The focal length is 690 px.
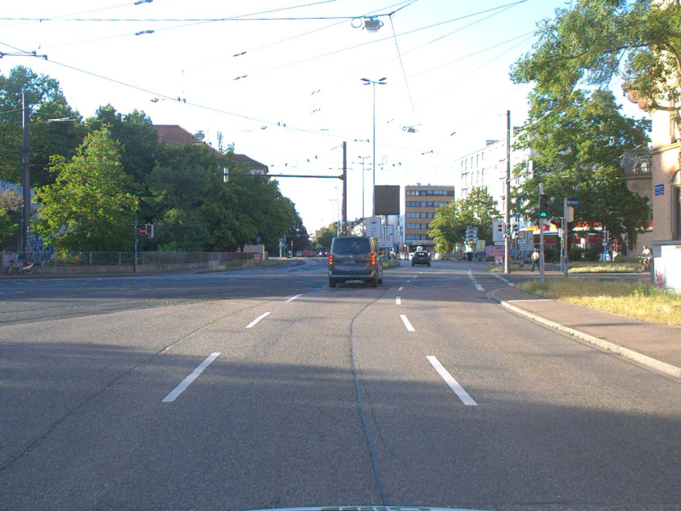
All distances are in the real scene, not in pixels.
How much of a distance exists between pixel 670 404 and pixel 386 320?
7385mm

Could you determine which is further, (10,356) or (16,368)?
(10,356)

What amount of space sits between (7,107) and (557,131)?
5310 centimetres

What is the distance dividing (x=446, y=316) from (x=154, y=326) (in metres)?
6.30

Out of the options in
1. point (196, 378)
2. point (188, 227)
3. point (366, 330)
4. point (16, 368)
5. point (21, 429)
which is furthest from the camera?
point (188, 227)

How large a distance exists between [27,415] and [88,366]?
90.8 inches

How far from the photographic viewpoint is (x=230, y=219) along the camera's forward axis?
68914 mm

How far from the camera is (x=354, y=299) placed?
62.3ft

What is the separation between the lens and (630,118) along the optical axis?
61.0 m

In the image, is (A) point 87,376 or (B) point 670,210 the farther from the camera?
(B) point 670,210

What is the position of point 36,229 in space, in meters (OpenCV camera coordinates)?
(-20.26, -1.63, 45.82)

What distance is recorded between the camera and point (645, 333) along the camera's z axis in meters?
11.4

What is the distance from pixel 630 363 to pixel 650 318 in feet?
15.7

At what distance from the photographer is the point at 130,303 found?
56.2 feet

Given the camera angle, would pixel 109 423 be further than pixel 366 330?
No

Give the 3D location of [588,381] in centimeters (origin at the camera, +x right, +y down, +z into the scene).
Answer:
(287, 139, 797)

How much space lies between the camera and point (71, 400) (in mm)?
6701

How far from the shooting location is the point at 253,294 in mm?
21053

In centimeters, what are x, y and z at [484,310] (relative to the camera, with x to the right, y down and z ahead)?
(348, 127, 1657)

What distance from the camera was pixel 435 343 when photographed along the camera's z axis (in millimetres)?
10754

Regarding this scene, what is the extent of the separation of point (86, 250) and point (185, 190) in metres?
26.7

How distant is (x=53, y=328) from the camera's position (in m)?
12.1

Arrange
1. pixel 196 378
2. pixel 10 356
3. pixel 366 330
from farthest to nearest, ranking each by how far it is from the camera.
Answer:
pixel 366 330, pixel 10 356, pixel 196 378
